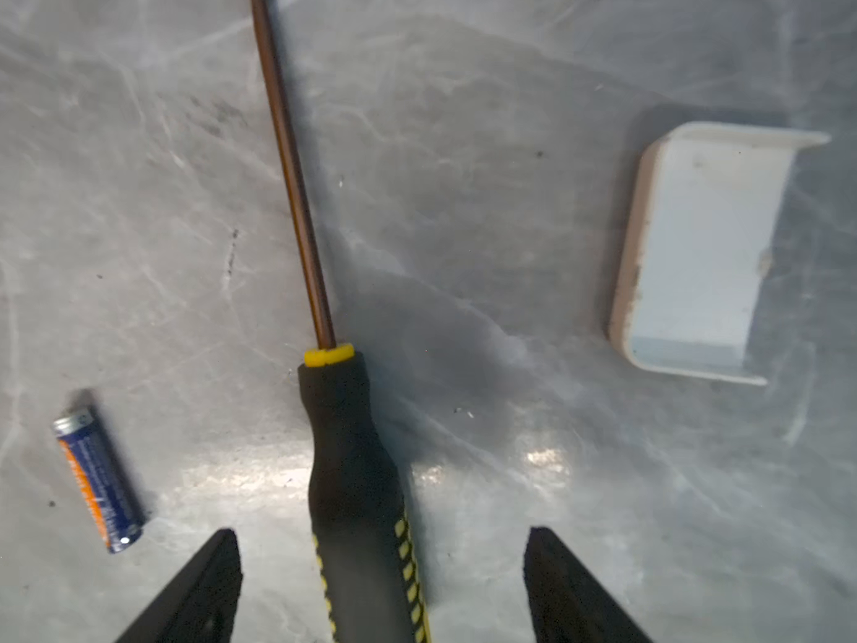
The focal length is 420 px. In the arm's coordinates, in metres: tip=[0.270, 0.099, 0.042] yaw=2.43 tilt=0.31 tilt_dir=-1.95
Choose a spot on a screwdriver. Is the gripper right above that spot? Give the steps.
Screwdriver: pixel (368, 564)
Where the gripper would land: (381, 519)
Error right in the image ≈ -0.002 m
Error up in the image ≈ -0.011 m
Image right, in the arm's axes = (cos(yaw), sin(yaw)) = (cos(2.43), sin(2.43)) = (-0.757, 0.653)
Image up, in the arm's axes = (-sin(yaw), cos(yaw)) = (-0.653, -0.757)
Move = error right · image right + error up · image up = -0.002 · (-0.757, 0.653) + (-0.011) · (-0.653, -0.757) = (0.009, 0.007) m
Goal = tip + move = (0.270, 0.099) + (0.009, 0.007) = (0.279, 0.106) m
Length of the move = √(0.009² + 0.007²) = 0.011 m
Lined up (within 0.02 m)? 0.011 < 0.02, so yes
